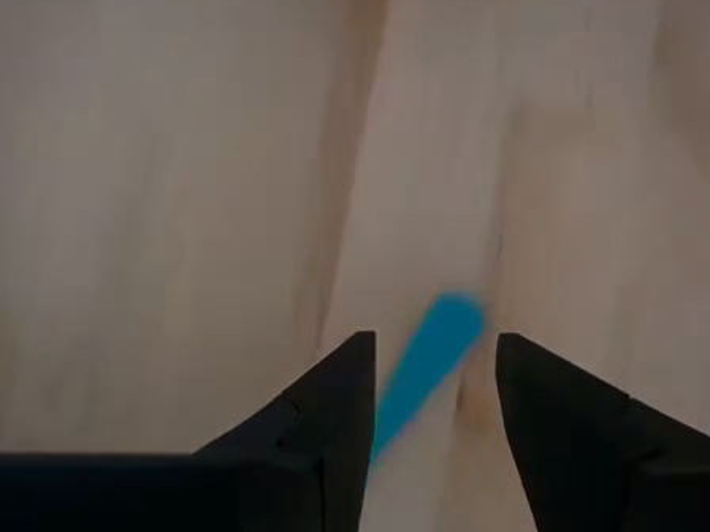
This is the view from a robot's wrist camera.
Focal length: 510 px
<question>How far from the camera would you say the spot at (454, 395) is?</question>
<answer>approximately 0.163 metres</answer>
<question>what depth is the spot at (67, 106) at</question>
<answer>approximately 0.172 metres</answer>
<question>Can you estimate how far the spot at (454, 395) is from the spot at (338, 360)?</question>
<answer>approximately 0.087 metres</answer>
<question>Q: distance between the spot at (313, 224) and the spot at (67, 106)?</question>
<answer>approximately 0.087 metres</answer>
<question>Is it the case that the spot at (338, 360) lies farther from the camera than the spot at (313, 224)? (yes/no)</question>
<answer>no</answer>
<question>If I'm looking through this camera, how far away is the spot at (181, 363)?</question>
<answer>approximately 0.166 metres</answer>
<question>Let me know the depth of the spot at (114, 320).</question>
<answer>approximately 0.167 metres</answer>
